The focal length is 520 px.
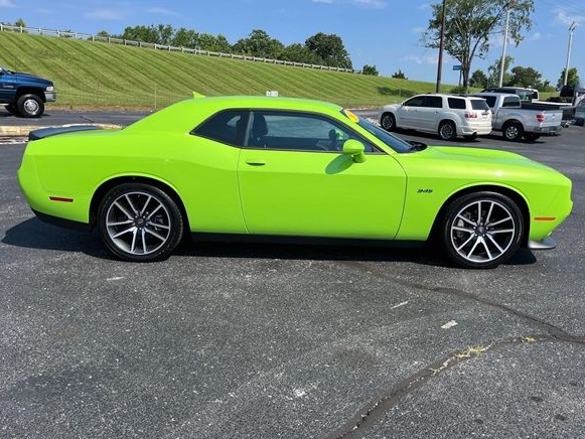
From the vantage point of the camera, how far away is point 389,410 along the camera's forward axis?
2594mm

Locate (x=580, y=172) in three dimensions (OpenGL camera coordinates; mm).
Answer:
(6301, 1024, -11307)

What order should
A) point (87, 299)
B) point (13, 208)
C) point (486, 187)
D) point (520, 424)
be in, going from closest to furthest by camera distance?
1. point (520, 424)
2. point (87, 299)
3. point (486, 187)
4. point (13, 208)

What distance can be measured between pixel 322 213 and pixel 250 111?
111 centimetres

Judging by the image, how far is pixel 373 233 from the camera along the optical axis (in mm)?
4457

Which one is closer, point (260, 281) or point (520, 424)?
point (520, 424)

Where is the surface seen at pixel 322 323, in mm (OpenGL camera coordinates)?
(204, -702, -3496)

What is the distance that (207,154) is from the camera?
4.40 m

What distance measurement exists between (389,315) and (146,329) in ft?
5.41

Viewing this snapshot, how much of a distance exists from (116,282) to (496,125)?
19.8 m

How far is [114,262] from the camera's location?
4574 mm

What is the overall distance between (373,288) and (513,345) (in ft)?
3.80

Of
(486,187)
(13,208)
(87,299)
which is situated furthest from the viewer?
(13,208)

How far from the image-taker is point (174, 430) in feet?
7.89

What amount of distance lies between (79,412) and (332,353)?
141cm

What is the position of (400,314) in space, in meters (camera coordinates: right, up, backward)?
(0.76, -0.67, -3.67)

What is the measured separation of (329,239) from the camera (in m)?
4.49

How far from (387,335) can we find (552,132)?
63.5 feet

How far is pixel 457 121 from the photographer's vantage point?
18.0 metres

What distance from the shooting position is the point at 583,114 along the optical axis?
2818 cm

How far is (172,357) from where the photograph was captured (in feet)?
9.95

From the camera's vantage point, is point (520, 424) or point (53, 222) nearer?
point (520, 424)

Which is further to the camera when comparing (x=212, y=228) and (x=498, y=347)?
(x=212, y=228)
